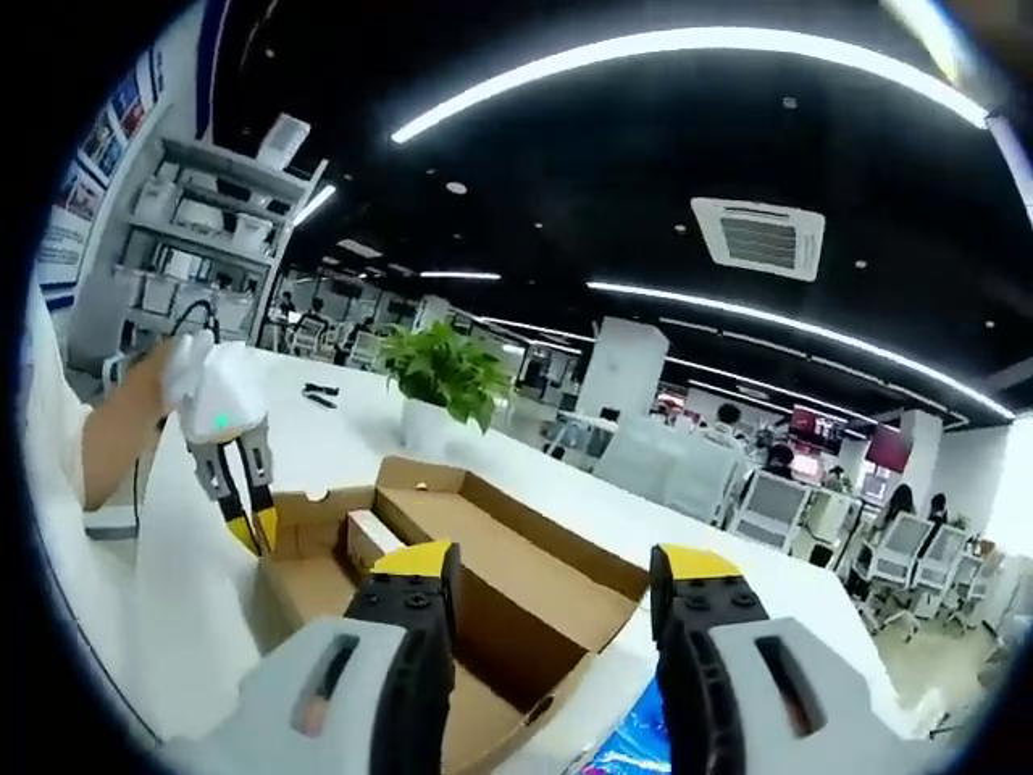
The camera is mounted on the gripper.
> If the box near 546,598 stays put, does the green plant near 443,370 need a nudge closer to the camera or farther from the camera to meet it?
Closer.
> Does the green plant have a width larger than 0.1 m? (yes/no)
Yes.
> Against the box near 546,598, is the green plant down or up in the picture?
Up.
